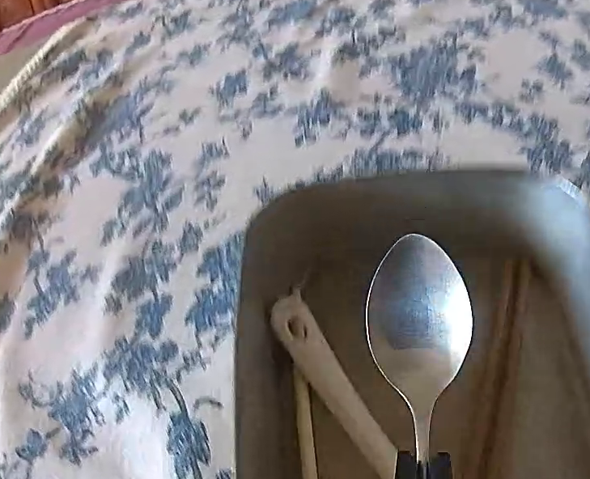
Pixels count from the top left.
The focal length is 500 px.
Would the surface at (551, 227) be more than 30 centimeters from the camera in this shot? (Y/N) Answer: N.
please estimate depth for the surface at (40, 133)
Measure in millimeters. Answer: 384 millimeters.
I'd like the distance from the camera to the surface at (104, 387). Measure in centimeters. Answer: 20.7 centimeters.
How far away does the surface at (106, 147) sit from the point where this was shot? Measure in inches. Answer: 13.2 inches.
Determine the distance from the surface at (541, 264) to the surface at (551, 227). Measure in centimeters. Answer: 2.2 centimeters.
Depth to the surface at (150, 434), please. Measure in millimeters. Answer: 188 millimeters.
